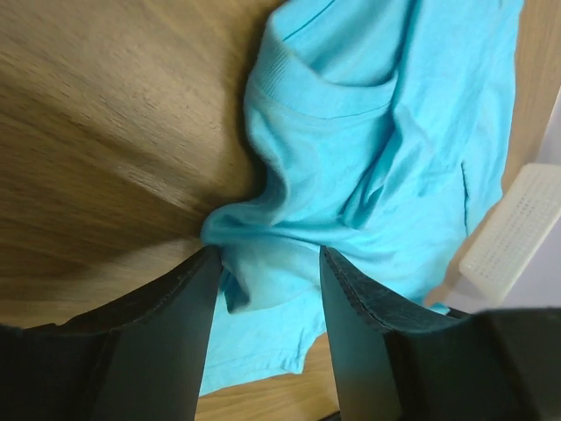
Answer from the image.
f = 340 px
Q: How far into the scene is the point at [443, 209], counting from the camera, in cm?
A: Roughly 42.1 cm from the viewpoint.
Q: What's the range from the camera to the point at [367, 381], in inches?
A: I'd say 2.7 in.
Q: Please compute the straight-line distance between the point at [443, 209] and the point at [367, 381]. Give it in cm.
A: Roughly 39.8 cm.
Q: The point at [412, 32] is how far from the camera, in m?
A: Roughly 0.183 m from the viewpoint.
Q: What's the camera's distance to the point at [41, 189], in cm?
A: Approximately 10.1 cm.
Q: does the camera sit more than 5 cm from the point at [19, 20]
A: yes
